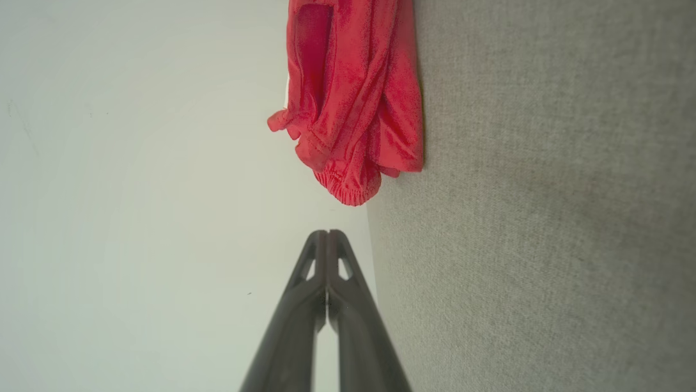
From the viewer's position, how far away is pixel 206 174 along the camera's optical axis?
50.7cm

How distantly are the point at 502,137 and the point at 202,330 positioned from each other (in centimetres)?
69.4

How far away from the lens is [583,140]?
0.105m

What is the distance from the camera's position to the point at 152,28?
41.0 cm

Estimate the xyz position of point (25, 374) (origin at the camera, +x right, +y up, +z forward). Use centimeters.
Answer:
(-69.0, -38.3, 60.8)

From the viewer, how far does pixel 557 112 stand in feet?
0.370

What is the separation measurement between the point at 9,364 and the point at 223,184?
620 millimetres

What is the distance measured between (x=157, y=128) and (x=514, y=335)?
50.9 cm

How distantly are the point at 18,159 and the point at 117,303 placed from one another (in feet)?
0.979

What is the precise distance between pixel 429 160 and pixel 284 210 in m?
0.391

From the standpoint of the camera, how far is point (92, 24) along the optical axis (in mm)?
394

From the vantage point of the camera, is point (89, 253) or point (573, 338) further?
point (89, 253)

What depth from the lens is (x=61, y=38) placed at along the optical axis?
392 millimetres

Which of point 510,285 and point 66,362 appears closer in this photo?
point 510,285

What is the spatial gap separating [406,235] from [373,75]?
0.154 m

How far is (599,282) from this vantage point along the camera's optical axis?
10.7cm

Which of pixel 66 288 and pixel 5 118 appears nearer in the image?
pixel 5 118

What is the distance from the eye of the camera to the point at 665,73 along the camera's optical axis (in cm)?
8.0

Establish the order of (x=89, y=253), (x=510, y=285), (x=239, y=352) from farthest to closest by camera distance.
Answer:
(x=239, y=352) → (x=89, y=253) → (x=510, y=285)

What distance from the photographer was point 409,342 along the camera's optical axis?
0.328 m

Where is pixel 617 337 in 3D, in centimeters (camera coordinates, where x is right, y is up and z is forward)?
(8.9, -4.7, 10.3)

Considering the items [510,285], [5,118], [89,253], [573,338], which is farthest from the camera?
[89,253]

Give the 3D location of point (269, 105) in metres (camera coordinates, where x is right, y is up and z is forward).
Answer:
(-0.121, 0.139, 0.482)
